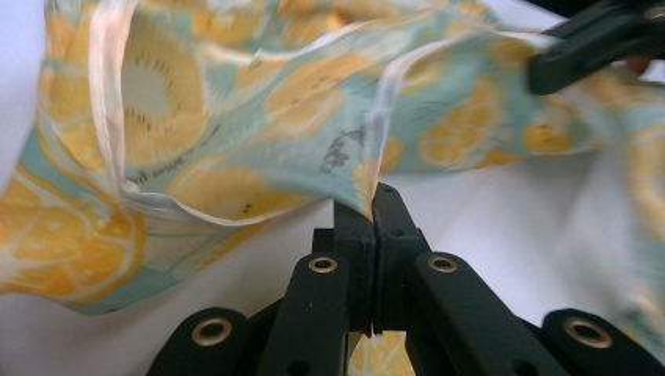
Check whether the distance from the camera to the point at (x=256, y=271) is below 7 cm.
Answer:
nope
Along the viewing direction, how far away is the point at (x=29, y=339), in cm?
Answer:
12.8 cm
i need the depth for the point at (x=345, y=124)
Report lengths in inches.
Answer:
4.9 in
